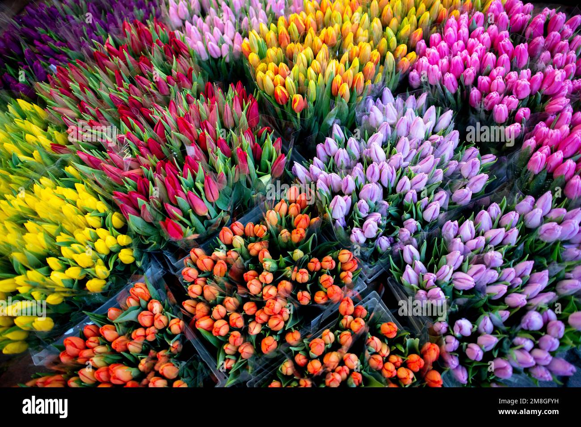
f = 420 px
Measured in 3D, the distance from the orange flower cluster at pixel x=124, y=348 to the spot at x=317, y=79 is 25 inches.
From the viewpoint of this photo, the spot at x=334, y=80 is 34 inches away.
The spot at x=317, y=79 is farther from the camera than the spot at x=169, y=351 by 6 inches.
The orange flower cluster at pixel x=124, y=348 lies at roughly 28 inches from the camera.
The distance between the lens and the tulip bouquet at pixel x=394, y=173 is 30 inches.
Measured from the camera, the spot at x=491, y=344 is 25 inches away.
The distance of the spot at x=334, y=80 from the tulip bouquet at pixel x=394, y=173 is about 9 inches.
